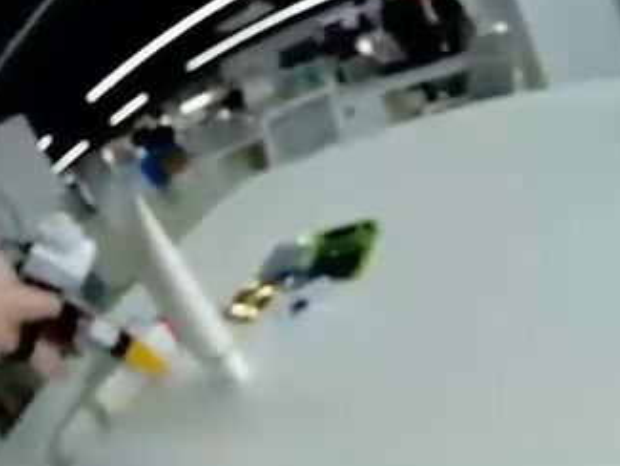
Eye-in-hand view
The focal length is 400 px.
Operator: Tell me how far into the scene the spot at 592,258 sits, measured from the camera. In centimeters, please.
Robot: Around 27.9 centimeters
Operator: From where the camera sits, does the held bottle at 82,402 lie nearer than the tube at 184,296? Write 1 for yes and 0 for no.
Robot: 0
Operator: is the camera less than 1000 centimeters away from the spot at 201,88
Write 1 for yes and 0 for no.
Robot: 1
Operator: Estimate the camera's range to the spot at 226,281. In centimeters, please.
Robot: Around 56.5 centimeters
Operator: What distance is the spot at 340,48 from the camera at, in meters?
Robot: Around 4.589 meters
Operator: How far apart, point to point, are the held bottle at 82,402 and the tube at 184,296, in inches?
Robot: Around 11.2 inches
